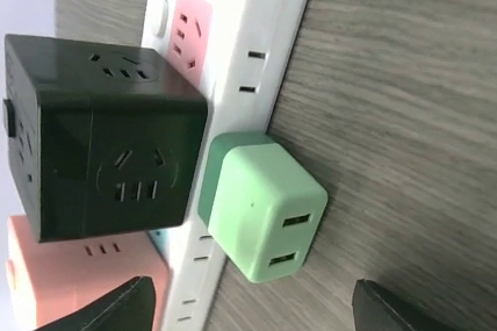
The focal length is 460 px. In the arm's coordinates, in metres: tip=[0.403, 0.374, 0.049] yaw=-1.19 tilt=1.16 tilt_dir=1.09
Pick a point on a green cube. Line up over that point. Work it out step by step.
Green cube: at (260, 206)
Going straight down, the gripper lands at: (327, 278)
Error right in the picture ≈ -0.002 m
Error up in the picture ≈ 0.027 m
Picture right, in the arm's axes = (cos(yaw), sin(yaw)) = (cos(-1.19), sin(-1.19)) = (0.372, -0.928)
Picture up, in the arm's axes = (-sin(yaw), cos(yaw)) = (0.928, 0.372)
Move = error right × picture right + error up × picture up = -0.002 × (0.372, -0.928) + 0.027 × (0.928, 0.372) = (0.024, 0.012) m
Target = tip + move = (0.403, 0.374) + (0.024, 0.012) = (0.427, 0.386) m
Length of the move = √(0.024² + 0.012²) = 0.027 m
Lined up before the move (within 0.02 m)? 0.027 ≥ 0.02, so no
